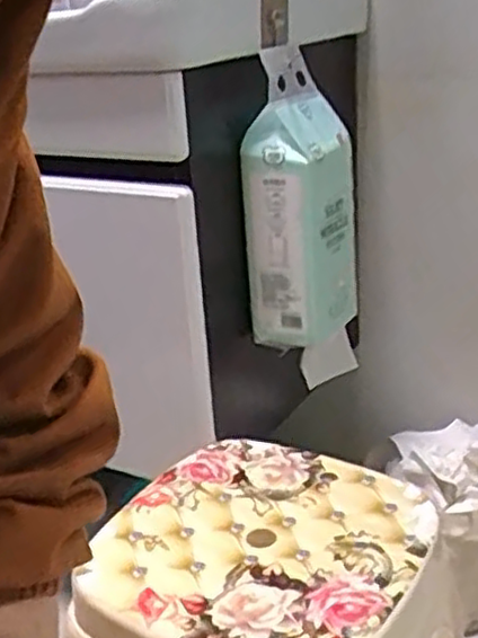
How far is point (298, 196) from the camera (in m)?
0.866
